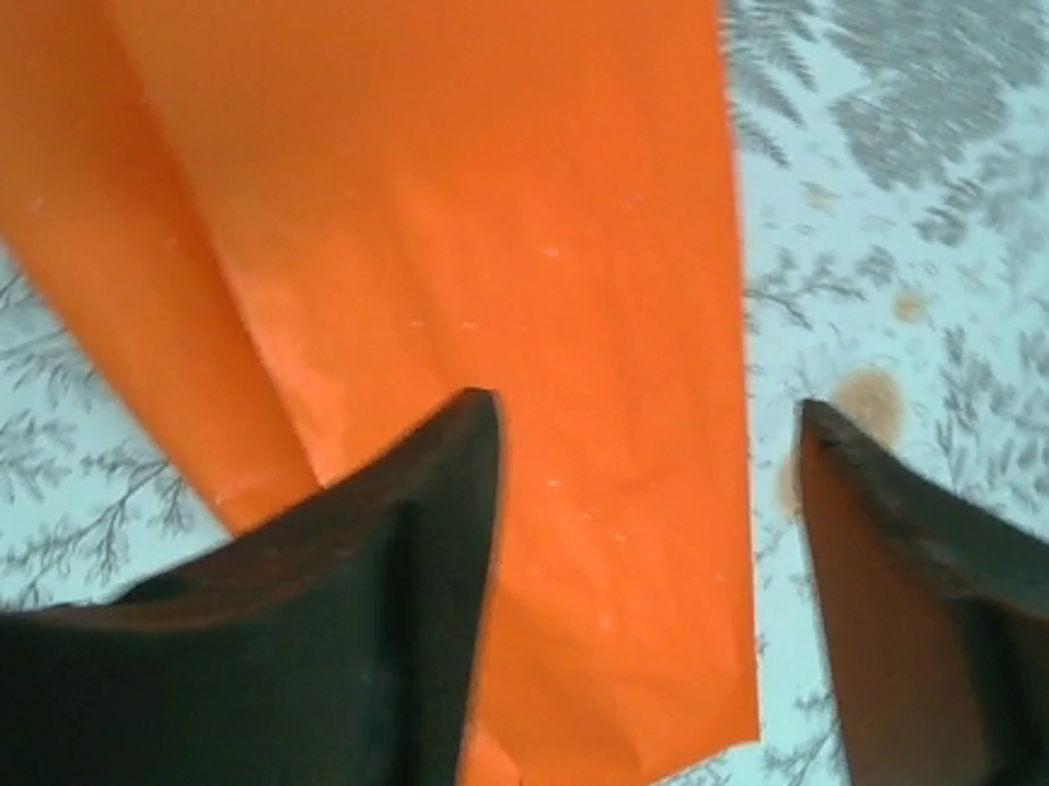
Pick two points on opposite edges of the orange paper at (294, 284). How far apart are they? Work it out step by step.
True size ≈ 21.5 cm
Endpoints: (46, 294), (734, 268)
Size in pixels = √((734 - 46)² + (294 - 268)²) = 688 px
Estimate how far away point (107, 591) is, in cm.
26.4
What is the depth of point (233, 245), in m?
0.221
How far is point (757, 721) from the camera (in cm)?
33.5
